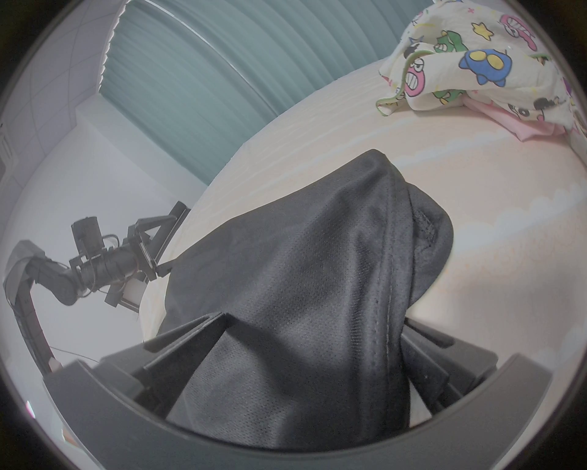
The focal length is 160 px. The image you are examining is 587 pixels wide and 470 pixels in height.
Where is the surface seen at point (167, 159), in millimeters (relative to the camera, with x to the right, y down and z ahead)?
(-1823, -1098, 1792)

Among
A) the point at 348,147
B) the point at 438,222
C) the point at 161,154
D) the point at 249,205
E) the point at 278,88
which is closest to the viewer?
the point at 438,222

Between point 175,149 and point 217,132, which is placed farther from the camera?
point 175,149

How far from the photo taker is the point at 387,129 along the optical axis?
5.70 inches

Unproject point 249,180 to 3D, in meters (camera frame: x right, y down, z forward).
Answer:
(-0.102, -0.128, 0.349)

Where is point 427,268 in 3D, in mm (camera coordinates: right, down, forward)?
(67, 17, 64)

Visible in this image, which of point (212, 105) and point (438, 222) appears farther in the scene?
point (212, 105)

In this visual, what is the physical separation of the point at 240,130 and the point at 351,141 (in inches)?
69.44

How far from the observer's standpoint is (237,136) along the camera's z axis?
1532mm

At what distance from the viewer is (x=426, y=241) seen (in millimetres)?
69

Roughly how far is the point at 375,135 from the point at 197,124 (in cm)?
208.7

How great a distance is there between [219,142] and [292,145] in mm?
1827

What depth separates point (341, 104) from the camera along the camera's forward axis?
29.4cm

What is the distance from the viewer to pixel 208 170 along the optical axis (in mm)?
2034

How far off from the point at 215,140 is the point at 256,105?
0.717 m

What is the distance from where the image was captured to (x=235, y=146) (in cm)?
165.5

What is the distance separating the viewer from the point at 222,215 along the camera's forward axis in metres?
0.327

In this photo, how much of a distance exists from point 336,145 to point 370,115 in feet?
0.260

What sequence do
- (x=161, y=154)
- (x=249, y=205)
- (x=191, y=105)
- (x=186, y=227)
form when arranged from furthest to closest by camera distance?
(x=161, y=154)
(x=191, y=105)
(x=186, y=227)
(x=249, y=205)

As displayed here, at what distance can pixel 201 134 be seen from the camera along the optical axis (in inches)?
60.57

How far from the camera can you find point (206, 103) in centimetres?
120.6

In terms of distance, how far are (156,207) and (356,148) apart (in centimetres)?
264.4

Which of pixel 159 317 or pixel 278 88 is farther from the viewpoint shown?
pixel 278 88
